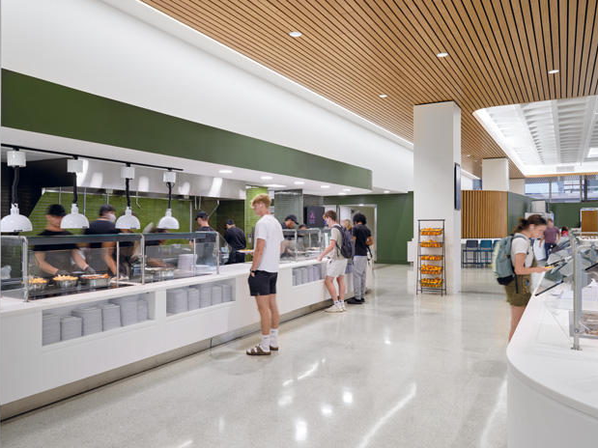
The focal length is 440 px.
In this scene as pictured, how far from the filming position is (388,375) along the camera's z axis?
4.10 m

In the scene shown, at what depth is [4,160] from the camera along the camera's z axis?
5014 millimetres

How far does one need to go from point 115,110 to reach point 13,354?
2423mm

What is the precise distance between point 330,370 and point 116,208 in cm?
493

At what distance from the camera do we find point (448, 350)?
4.90 metres

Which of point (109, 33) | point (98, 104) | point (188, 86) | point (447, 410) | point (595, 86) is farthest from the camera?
point (595, 86)

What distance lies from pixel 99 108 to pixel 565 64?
6.71 meters

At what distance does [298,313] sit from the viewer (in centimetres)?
672

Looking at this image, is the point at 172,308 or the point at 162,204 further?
the point at 162,204

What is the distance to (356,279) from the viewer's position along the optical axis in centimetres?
783

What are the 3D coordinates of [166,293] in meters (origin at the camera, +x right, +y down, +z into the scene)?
(-1.32, 0.69, 4.42)

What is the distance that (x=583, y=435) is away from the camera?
1.59 meters

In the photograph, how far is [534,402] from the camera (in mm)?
1792

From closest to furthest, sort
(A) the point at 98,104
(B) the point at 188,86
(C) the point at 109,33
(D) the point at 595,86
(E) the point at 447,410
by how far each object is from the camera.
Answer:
(E) the point at 447,410, (A) the point at 98,104, (C) the point at 109,33, (B) the point at 188,86, (D) the point at 595,86

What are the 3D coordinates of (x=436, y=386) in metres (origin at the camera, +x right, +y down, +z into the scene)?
(1.19, 1.41, 3.82)

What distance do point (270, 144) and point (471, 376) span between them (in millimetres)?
4386

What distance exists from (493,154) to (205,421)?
14.6 metres

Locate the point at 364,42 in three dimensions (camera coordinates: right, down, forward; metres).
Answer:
(0.89, -2.46, 5.99)

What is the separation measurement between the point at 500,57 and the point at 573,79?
2.03 meters

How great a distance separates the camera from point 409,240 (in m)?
15.2

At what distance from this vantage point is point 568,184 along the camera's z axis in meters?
22.1

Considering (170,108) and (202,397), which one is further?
(170,108)
